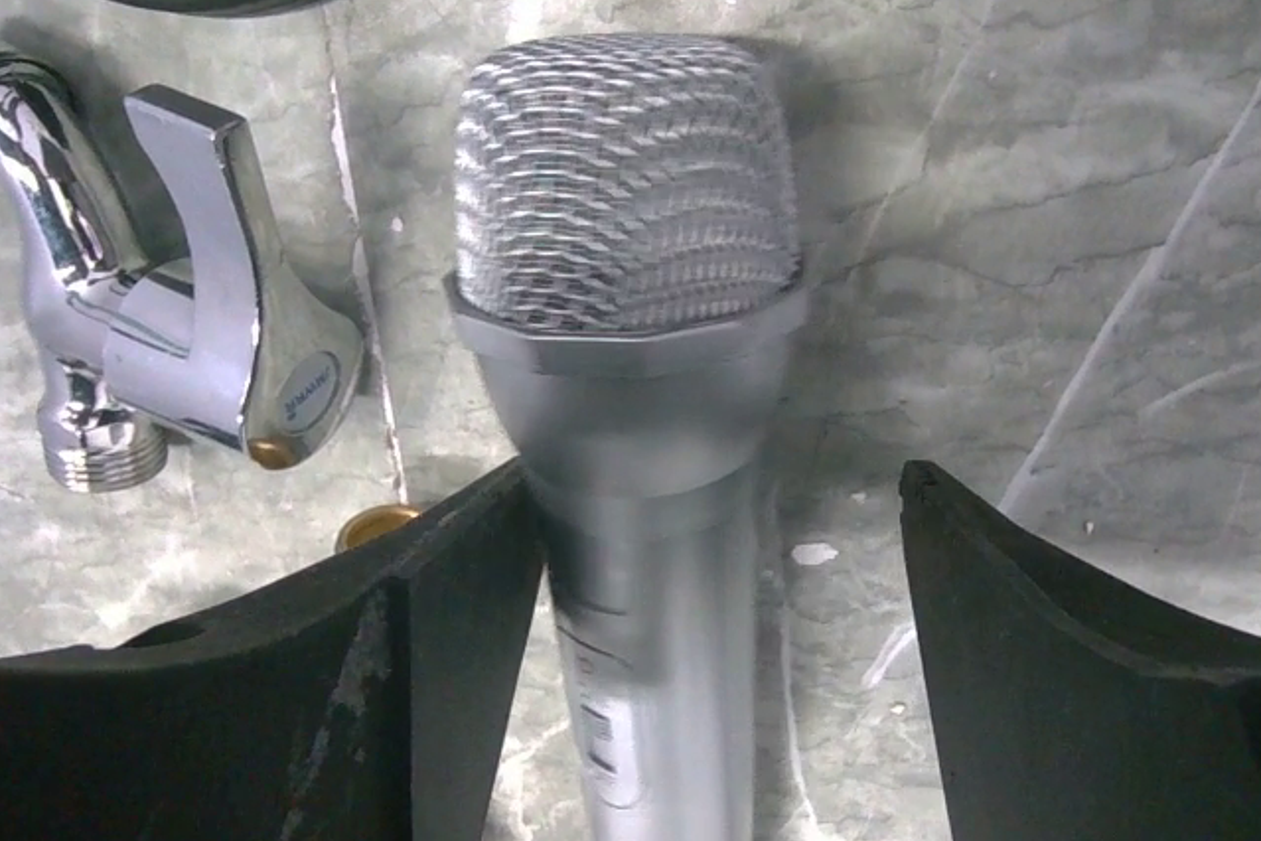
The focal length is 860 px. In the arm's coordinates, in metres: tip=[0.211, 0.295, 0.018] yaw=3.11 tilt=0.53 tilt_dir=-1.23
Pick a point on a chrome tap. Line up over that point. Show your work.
Chrome tap: pixel (194, 344)
Going straight down, the gripper lands at: (720, 476)
Offset right in the picture ≈ -0.079 m
Offset up in the picture ≈ 0.028 m
Picture right, in the arm's axes = (cos(yaw), sin(yaw)) = (cos(3.11), sin(3.11)) = (-1.000, 0.032)
Picture up, in the arm's axes = (-sin(yaw), cos(yaw)) = (-0.032, -1.000)
Move = offset right × picture right + offset up × picture up = -0.079 × (-1.000, 0.032) + 0.028 × (-0.032, -1.000) = (0.078, -0.031) m
New position = tip + move = (0.211, 0.295) + (0.078, -0.031) = (0.289, 0.264) m
Length of the move = √(0.078² + (-0.031)²) = 0.084 m
Lined up to begin with (within 0.02 m)? 0.084 ≥ 0.02, so no
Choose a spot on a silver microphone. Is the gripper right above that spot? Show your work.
Silver microphone: pixel (630, 299)
Going straight down, the gripper lands at: (720, 476)
Offset right in the picture ≈ -0.001 m
Offset up in the picture ≈ 0.043 m
Picture right, in the arm's axes = (cos(yaw), sin(yaw)) = (cos(3.11), sin(3.11)) = (-1.000, 0.032)
Picture up, in the arm's axes = (-sin(yaw), cos(yaw)) = (-0.032, -1.000)
Move = offset right × picture right + offset up × picture up = -0.001 × (-1.000, 0.032) + 0.043 × (-0.032, -1.000) = (0.000, -0.043) m
New position = tip + move = (0.211, 0.295) + (0.000, -0.043) = (0.211, 0.252) m
Length of the move = √(0.000² + (-0.043)²) = 0.043 m
Lined up (within 0.02 m)? 0.043 ≥ 0.02, so no
